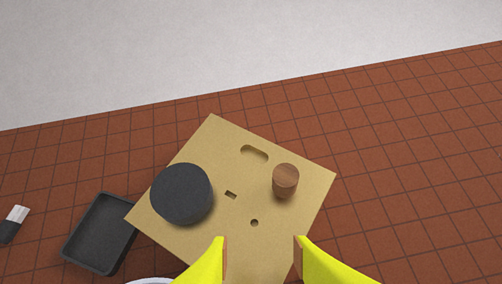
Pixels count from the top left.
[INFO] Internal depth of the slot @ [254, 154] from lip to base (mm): 6mm
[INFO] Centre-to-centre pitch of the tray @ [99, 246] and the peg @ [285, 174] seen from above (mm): 167mm
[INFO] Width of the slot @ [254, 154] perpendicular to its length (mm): 12mm
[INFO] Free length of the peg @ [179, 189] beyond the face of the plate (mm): 16mm
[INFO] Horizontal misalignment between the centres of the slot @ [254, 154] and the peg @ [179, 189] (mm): 70mm
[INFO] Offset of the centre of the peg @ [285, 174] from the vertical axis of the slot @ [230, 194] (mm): 45mm
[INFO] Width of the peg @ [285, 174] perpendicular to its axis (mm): 21mm
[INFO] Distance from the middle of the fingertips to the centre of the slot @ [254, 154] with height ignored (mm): 92mm
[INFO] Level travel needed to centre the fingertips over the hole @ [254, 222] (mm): 31mm
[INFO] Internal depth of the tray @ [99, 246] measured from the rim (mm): 8mm
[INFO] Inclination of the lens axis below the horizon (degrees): 59°
